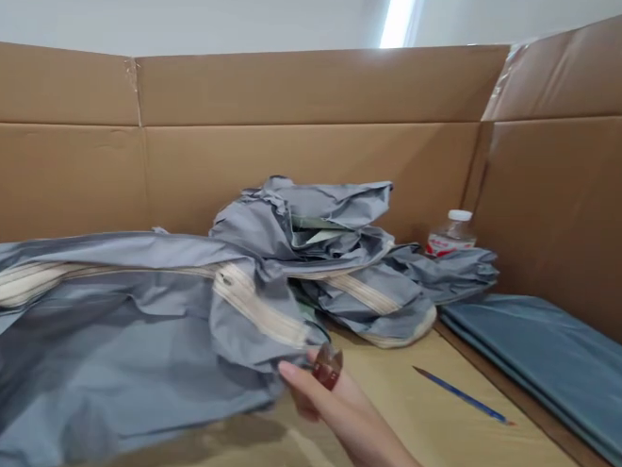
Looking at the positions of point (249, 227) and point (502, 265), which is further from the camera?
point (502, 265)

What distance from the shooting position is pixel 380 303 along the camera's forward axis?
54.2cm

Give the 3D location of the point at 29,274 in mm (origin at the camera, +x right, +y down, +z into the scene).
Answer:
(-181, 40, 156)

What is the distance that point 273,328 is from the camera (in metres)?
0.306

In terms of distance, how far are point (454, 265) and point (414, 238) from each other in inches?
8.28

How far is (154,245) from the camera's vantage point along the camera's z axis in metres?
0.230

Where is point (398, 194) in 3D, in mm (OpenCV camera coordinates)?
(190, -125, 805)

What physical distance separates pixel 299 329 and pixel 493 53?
0.793m

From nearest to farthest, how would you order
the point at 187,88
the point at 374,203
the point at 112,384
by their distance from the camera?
the point at 112,384 < the point at 374,203 < the point at 187,88

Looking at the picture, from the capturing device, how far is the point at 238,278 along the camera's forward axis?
266 mm

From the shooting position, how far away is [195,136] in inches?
23.71

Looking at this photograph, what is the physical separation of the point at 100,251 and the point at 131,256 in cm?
2.5

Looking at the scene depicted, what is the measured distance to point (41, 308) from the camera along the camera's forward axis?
16.6cm

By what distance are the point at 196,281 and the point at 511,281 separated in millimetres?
678

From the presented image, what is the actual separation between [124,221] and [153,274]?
0.528m

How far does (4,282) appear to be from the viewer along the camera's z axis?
0.468ft

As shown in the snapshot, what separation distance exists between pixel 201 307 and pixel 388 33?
96.0 cm

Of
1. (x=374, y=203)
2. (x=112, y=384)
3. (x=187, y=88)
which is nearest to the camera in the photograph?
(x=112, y=384)

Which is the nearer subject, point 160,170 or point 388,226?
point 160,170

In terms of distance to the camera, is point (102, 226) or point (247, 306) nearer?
point (247, 306)

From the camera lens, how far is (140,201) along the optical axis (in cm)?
64.8

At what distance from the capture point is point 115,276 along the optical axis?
0.223 metres

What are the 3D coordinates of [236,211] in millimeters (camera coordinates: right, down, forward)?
(-114, -45, 471)
